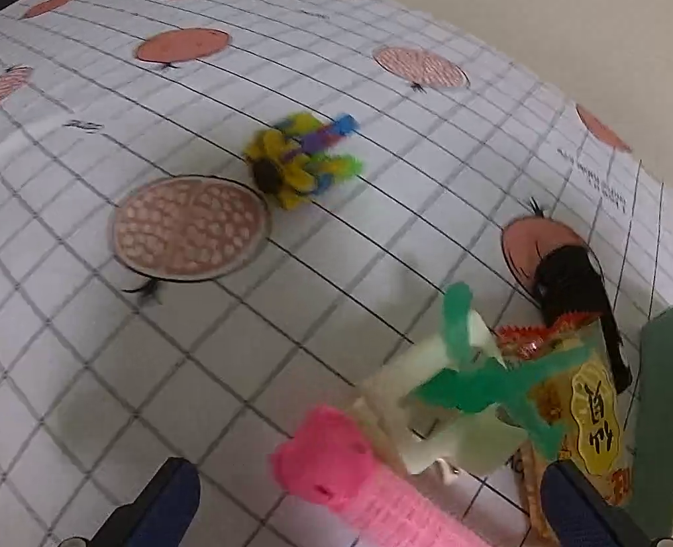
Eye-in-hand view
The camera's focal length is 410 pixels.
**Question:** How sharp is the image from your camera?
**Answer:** The image is somewhat soft and blurry, with little fine detail.

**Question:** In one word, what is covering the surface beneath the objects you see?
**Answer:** Tablecloth

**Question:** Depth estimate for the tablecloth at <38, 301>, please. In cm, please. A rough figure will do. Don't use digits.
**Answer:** fourteen centimetres

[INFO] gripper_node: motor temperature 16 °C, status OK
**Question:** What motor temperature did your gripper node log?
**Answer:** 16 °C

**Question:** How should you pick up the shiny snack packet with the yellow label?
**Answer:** Gently, without crushing it

